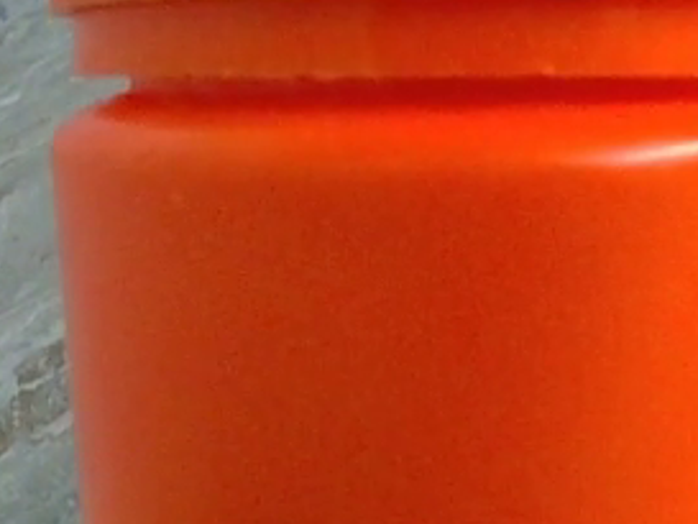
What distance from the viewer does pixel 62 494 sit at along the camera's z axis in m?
0.364

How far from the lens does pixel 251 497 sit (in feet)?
0.168

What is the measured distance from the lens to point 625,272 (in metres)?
0.045

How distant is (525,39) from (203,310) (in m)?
0.020

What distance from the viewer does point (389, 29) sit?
0.046 m

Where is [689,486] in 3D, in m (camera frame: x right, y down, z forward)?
(0.017, 0.011, 0.048)

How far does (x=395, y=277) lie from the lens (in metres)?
0.046

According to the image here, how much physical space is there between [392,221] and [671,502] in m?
0.020

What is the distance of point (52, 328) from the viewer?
1.394 feet

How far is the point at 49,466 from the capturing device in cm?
37.3

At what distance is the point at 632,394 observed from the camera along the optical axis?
46 millimetres

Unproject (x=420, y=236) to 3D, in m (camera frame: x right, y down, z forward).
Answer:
(0.003, -0.001, 0.045)

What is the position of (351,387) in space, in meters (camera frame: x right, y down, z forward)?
(0.000, 0.006, 0.047)

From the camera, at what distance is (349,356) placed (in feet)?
0.155
